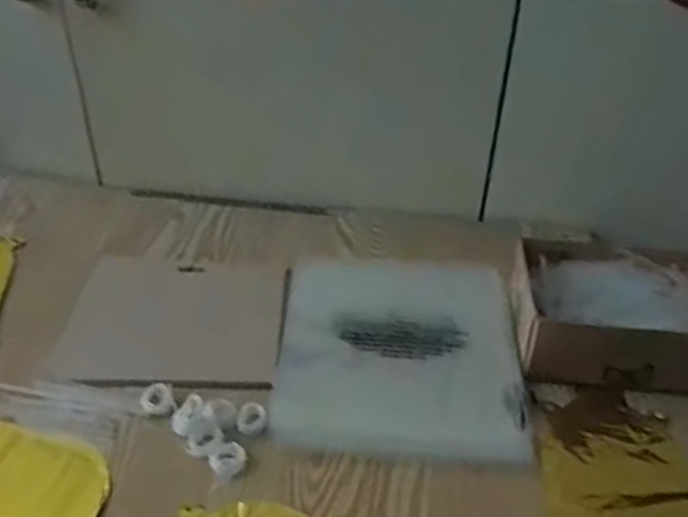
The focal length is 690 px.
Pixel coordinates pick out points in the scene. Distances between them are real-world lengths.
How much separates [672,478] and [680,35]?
45.2cm

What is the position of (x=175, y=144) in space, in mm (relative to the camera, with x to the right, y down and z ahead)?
(-240, -162, 985)

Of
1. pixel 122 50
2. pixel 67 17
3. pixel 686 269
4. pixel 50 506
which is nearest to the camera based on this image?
pixel 50 506

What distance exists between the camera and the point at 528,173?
804mm

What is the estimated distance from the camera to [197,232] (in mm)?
785

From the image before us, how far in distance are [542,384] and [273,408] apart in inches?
9.53

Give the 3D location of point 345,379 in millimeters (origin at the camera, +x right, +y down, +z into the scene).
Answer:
(1, 105, 603)

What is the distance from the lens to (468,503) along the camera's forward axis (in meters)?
0.517

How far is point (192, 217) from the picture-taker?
2.651 ft

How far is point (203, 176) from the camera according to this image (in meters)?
1.042

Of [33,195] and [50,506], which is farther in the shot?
[33,195]

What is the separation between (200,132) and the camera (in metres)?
1.001

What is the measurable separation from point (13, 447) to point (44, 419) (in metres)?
0.032

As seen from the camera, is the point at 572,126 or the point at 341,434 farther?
the point at 572,126

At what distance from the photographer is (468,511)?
0.511 meters

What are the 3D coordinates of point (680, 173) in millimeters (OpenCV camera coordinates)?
(387, -98, 798)

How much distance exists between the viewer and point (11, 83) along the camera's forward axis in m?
1.203

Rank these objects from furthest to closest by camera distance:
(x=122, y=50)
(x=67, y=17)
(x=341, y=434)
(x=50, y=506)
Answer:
(x=122, y=50) > (x=67, y=17) > (x=341, y=434) > (x=50, y=506)

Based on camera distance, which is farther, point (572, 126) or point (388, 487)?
point (572, 126)

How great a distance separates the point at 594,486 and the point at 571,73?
0.436 meters

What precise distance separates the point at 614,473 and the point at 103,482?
391 mm

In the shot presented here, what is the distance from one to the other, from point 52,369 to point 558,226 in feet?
1.900

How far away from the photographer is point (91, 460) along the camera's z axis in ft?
1.766
